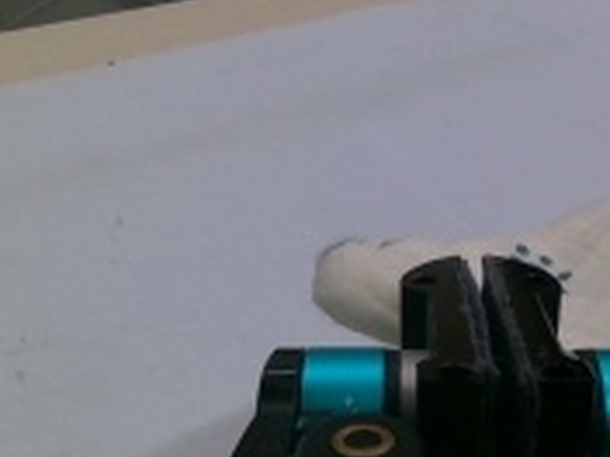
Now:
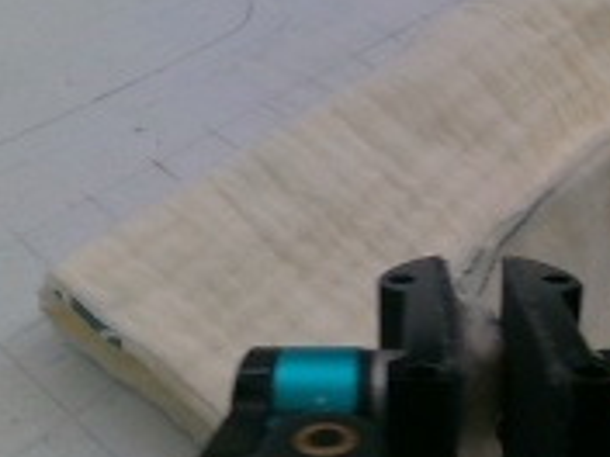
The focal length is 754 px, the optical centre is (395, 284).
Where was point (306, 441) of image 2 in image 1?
on the gripper
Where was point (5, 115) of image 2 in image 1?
out of view
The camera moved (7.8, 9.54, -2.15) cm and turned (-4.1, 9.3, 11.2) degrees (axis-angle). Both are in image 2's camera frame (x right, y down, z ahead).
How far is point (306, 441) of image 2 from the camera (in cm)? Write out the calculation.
In image 1: it moves with the camera, so can't triangulate
Depth ≈ 6.9 cm
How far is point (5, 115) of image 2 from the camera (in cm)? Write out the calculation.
In image 1: out of view, so can't triangulate
Depth ≈ 19.9 cm
